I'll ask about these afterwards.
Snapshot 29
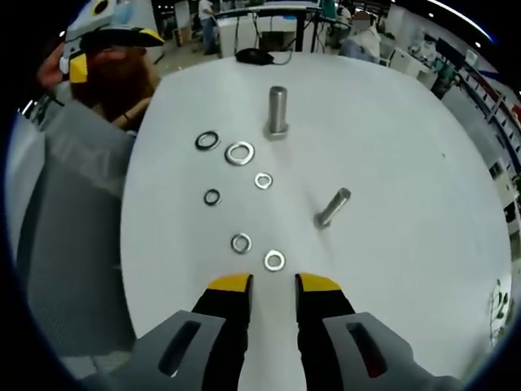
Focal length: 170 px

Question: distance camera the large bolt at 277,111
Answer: The large bolt at 277,111 is at a depth of 17.5 cm.

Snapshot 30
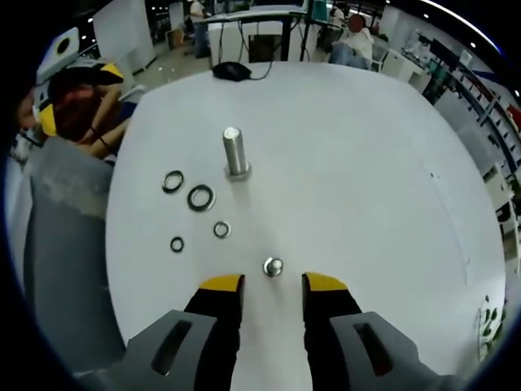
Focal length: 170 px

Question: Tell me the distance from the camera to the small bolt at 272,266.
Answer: The distance from the camera to the small bolt at 272,266 is 16.7 cm.

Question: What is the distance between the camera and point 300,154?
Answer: Point 300,154 has a depth from the camera of 23.3 cm.

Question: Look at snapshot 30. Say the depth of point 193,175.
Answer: Point 193,175 sits 21.5 cm from the camera.

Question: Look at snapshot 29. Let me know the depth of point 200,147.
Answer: The estimated depth of point 200,147 from the camera is 20.5 cm.

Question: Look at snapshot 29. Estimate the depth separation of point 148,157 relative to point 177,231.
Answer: From the camera, point 148,157 is more distant than point 177,231 by 4.6 cm.

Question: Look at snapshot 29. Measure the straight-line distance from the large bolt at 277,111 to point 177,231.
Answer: The distance from the large bolt at 277,111 to point 177,231 is 16.8 cm.

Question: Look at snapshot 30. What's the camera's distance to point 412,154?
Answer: The z-distance from the camera to point 412,154 is 25.4 cm.

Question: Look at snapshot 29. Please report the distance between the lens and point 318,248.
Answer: In camera coordinates, point 318,248 has a depth of 15.2 cm.

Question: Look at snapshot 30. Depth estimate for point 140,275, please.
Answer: Point 140,275 appears at a camera distance of 15.3 cm.

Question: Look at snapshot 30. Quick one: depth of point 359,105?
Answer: From where the picture was taken, point 359,105 is about 31.3 cm away.

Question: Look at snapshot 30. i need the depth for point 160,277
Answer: From the look of it, point 160,277 is 15.5 cm from the camera.

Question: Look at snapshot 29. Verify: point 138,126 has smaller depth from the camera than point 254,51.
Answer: Nope.

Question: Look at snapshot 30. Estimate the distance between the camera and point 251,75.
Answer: The photo places point 251,75 at a depth of 35.1 cm.

